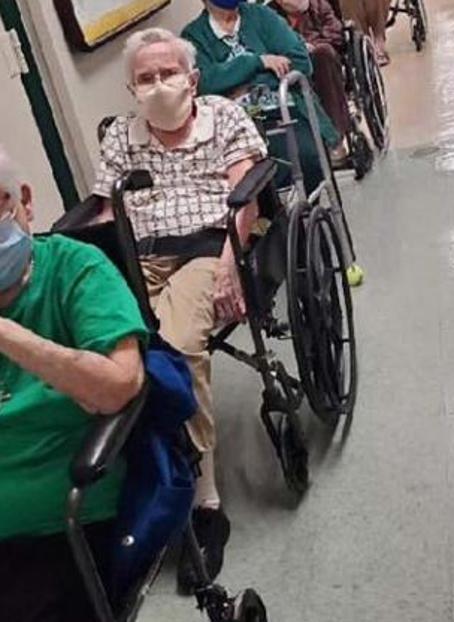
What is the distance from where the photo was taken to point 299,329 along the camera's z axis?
1.98 metres

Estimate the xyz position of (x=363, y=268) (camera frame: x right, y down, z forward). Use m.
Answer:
(0.46, -0.14, 3.08)

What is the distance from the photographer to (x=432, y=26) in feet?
22.1

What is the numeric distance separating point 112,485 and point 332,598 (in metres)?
0.63

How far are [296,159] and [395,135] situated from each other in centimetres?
212

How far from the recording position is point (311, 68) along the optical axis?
10.9 feet

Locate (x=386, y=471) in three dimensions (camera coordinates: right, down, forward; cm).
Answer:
(36, 36, 207)

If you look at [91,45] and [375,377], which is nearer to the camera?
[375,377]

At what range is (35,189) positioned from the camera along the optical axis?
8.56 feet

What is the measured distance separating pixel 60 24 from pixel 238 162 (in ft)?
3.27

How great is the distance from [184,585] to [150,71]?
1.15 metres

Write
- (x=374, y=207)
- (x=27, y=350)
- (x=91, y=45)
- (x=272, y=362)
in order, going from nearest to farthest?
(x=27, y=350), (x=272, y=362), (x=91, y=45), (x=374, y=207)

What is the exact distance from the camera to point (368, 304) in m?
2.83

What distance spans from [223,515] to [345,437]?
15.8 inches

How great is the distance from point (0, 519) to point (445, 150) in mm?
3119

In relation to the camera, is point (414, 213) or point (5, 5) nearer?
point (5, 5)

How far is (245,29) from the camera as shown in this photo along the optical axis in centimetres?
305

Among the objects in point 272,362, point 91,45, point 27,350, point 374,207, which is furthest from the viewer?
point 374,207

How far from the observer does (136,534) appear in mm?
1286

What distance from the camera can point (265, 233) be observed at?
214 centimetres

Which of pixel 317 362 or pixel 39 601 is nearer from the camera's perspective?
pixel 39 601

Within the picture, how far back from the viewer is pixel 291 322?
1965 millimetres

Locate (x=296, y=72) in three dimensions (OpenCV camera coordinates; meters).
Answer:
(0.20, -0.70, 2.65)
